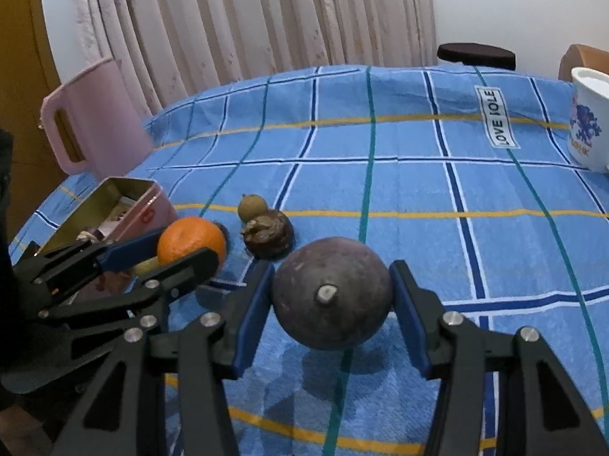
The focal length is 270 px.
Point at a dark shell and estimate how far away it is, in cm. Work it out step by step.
Location: (267, 235)
Endpoints: (247, 248), (291, 224)
Size in the image = sqrt((291 - 247)^2 + (248 - 224)^2) = 50 px
True size: about 3.7 cm
Depth = focal length * true size / size in the image = 270 * 3.7 / 50 = 20.0 cm
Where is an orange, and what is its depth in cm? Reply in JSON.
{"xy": [186, 235], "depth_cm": 14.7}
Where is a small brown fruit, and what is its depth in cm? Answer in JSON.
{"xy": [252, 205], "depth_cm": 21.6}
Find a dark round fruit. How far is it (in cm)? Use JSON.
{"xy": [331, 290], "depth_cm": 8.8}
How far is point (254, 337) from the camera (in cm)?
8.2
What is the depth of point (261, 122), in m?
0.374
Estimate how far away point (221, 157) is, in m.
0.339
